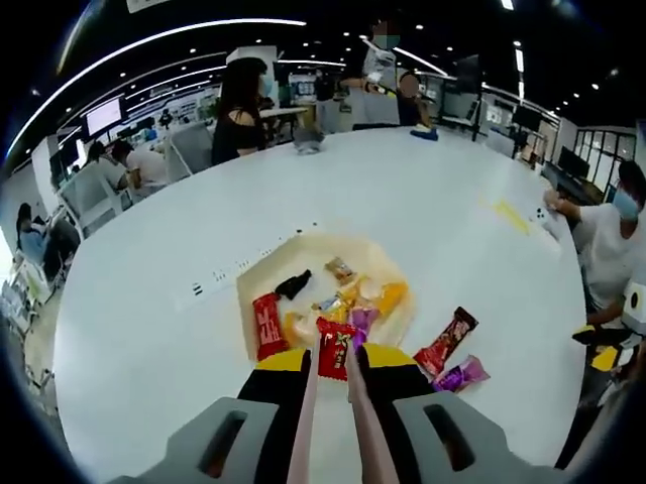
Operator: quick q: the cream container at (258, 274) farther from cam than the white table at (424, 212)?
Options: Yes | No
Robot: No
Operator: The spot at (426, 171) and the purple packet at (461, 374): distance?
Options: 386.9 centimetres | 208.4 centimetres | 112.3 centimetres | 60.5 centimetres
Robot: 60.5 centimetres
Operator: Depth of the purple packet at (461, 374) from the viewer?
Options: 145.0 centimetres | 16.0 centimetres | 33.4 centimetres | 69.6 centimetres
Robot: 16.0 centimetres
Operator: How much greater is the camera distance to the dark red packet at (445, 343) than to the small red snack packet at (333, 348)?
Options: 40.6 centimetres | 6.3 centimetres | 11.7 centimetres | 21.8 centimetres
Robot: 6.3 centimetres
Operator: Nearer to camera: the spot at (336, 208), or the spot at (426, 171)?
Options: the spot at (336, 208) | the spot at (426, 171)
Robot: the spot at (336, 208)
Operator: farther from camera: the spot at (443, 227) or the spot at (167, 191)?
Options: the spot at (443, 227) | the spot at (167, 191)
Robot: the spot at (167, 191)
